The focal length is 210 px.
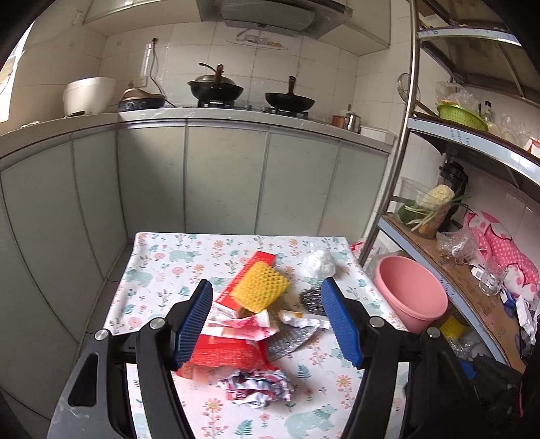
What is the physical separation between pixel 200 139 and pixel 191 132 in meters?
0.057

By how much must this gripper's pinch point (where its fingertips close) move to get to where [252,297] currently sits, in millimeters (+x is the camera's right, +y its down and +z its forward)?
(-21, 54, 136)

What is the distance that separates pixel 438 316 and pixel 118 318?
59.3cm

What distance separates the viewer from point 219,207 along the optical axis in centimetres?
106.2

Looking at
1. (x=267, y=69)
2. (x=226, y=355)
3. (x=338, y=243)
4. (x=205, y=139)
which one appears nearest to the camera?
(x=226, y=355)

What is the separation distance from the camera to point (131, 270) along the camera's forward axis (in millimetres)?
320

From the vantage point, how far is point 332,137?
3.209 feet

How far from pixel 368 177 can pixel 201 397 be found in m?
1.279

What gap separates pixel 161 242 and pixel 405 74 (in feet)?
3.142

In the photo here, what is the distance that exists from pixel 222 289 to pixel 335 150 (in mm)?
962

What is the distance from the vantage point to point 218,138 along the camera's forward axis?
34.84 inches

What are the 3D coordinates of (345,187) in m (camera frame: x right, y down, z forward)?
(0.444, -0.248, 1.142)

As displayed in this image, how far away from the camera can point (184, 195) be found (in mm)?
986

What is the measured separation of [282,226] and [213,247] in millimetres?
791

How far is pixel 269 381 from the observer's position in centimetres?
17.5

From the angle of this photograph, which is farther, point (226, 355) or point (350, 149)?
point (350, 149)

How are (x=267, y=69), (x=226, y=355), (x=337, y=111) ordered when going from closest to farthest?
(x=226, y=355) < (x=267, y=69) < (x=337, y=111)

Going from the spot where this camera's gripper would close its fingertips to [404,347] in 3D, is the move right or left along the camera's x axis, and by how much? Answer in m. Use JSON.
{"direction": "right", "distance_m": 0.055}

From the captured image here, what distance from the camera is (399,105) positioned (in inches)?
36.27

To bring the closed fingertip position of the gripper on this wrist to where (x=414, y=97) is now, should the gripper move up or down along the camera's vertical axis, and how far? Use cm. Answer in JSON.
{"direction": "up", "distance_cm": 49.8}

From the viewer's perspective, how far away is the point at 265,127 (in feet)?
2.948

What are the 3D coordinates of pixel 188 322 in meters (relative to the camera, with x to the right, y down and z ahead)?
(-0.034, 0.040, 0.078)

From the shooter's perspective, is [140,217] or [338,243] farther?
[140,217]

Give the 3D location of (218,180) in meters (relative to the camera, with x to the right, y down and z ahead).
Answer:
(-0.249, -0.244, 0.985)

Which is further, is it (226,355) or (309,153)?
(309,153)

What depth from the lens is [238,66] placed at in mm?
1121

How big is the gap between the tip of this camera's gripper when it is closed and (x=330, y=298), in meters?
0.043
